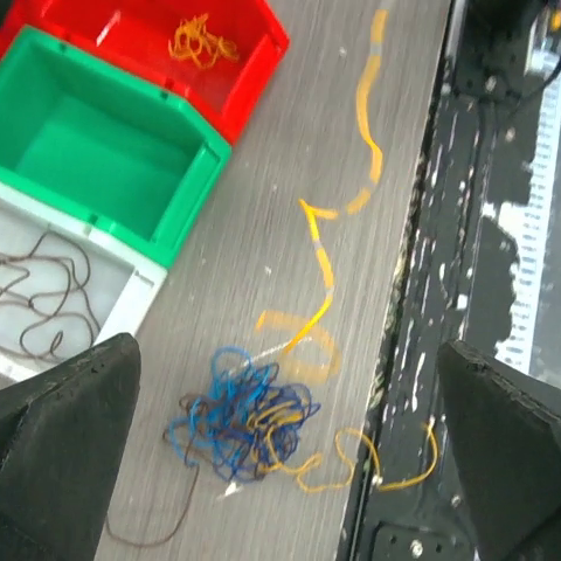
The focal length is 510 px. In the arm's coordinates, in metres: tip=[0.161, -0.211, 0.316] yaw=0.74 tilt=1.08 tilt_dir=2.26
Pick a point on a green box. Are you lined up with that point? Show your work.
Green box: pixel (74, 131)
Going straight down, the gripper lands at: (264, 375)
Gap right in the picture ≈ -0.175 m
Gap up in the picture ≈ 0.218 m
Picture right, in the arm's axes = (cos(yaw), sin(yaw)) = (cos(0.74), sin(0.74)) = (0.738, 0.674)
Picture up, in the arm's axes = (-sin(yaw), cos(yaw)) = (-0.674, 0.738)
Move = gap right × picture right + gap up × picture up = -0.175 × (0.738, 0.674) + 0.218 × (-0.674, 0.738) = (-0.276, 0.043) m
Target = tip + move = (0.161, -0.211) + (-0.276, 0.043) = (-0.115, -0.168) m
Length of the move = √((-0.276)² + 0.043²) = 0.279 m
Lined up (within 0.02 m)? 0.279 ≥ 0.02, so no
